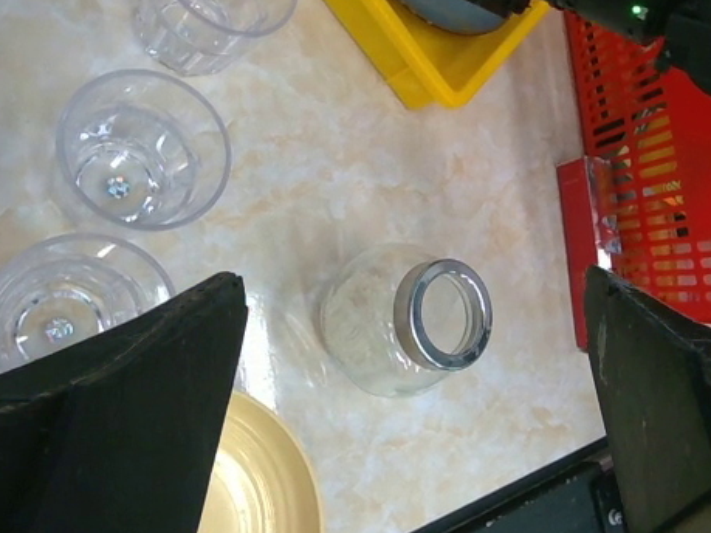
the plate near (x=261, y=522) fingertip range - 31 cm
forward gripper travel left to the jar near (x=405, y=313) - 10 cm
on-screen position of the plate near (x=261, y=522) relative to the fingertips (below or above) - below
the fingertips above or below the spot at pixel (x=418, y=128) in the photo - below
